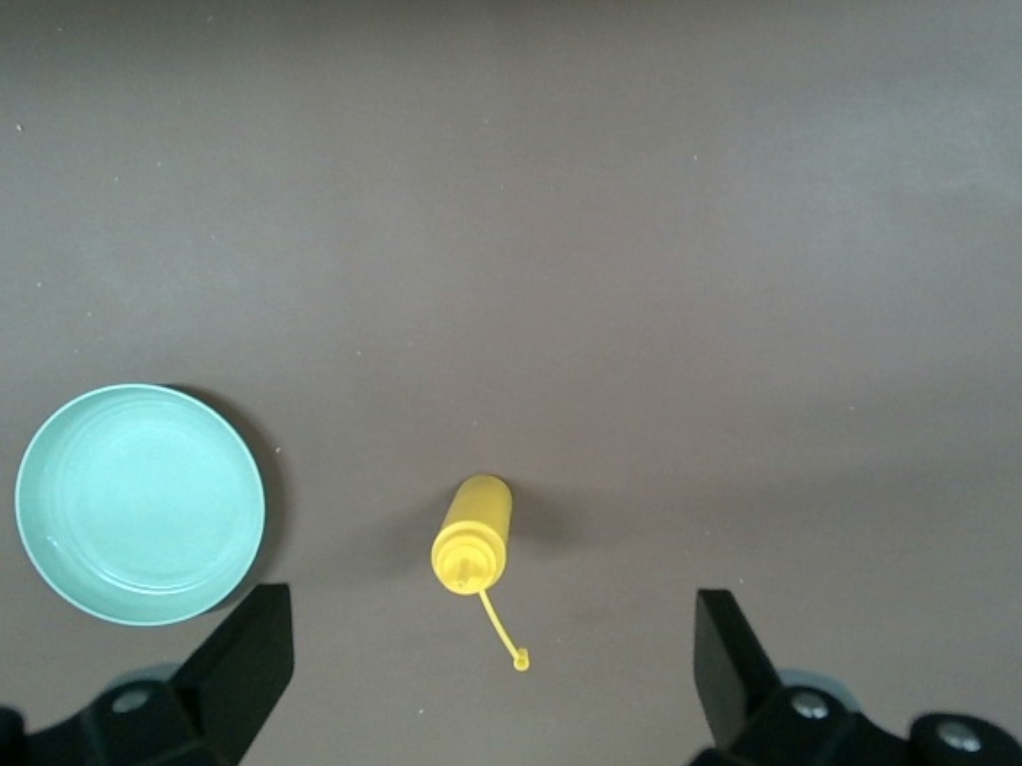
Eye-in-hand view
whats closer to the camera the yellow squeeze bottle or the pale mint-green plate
yellow squeeze bottle

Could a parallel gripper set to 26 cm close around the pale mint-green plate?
yes

